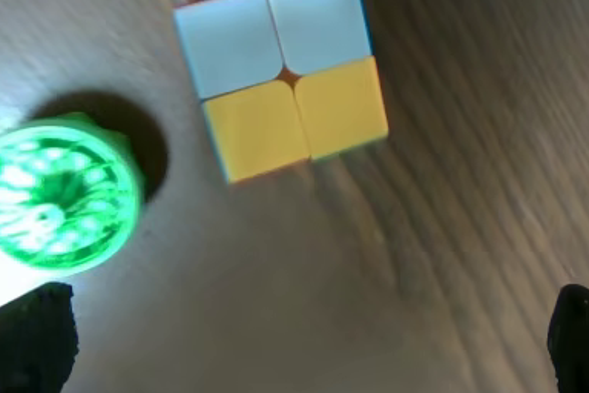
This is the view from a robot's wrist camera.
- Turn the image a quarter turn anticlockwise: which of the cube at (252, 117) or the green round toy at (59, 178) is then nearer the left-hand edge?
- the cube
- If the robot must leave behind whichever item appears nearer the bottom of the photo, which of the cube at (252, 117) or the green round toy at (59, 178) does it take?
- the cube
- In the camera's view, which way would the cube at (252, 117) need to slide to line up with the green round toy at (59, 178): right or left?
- left
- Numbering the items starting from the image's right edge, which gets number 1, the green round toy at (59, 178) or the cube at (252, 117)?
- the cube
